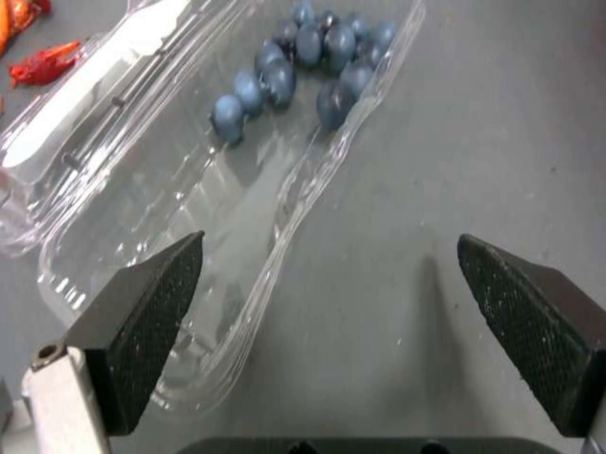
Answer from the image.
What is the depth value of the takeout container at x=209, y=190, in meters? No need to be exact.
0.17 m
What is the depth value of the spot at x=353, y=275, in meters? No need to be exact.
0.14 m
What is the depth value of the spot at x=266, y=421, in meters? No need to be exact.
0.12 m
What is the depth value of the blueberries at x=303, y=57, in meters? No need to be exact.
0.19 m
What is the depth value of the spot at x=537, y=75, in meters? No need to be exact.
0.19 m
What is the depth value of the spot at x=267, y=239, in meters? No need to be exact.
0.15 m
